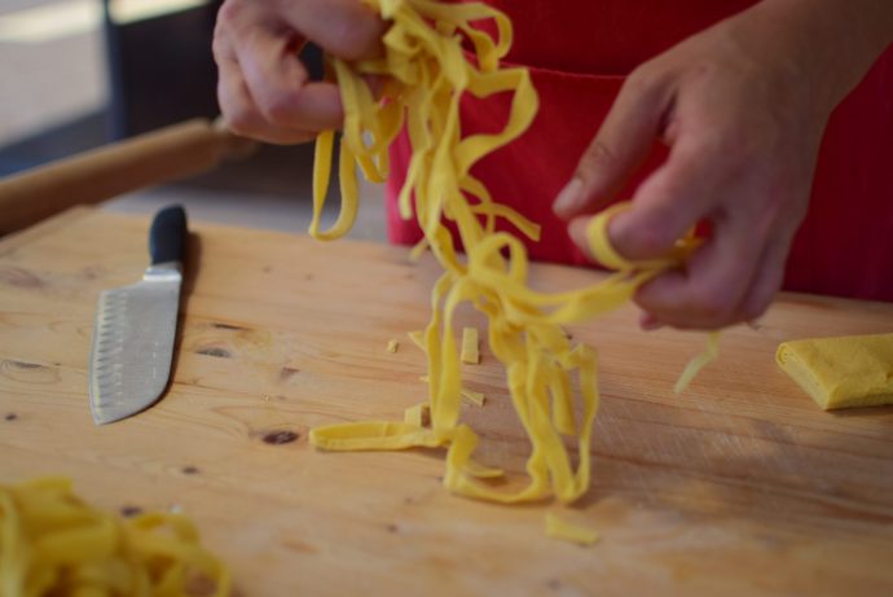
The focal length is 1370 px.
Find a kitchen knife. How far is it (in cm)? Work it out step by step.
Pixel: (139, 328)
Edge pixels: (108, 421), (177, 206)
Apparent size = √((177 - 108)² + (421 - 206)²) = 226 px
True size ≈ 18.8 cm
Depth = focal length × true size / apparent size = 1370 × 18.8 / 226 = 114.0 cm
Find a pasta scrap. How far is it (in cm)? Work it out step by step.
Pixel: (568, 531)
Edge pixels: (546, 522), (597, 540)
Apparent size = √((597 - 546)² + (540 - 522)²) = 54 px
True size ≈ 3.6 cm
Depth = focal length × true size / apparent size = 1370 × 3.6 / 54 = 91.3 cm
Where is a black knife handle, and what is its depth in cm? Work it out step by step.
Pixel: (168, 235)
Edge pixels: (162, 262), (175, 205)
Apparent size = √((175 - 162)² + (262 - 205)²) = 58 px
True size ≈ 5.5 cm
Depth = focal length × true size / apparent size = 1370 × 5.5 / 58 = 129.9 cm
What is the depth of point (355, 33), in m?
0.92
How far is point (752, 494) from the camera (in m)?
0.97
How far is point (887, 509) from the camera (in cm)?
95.5
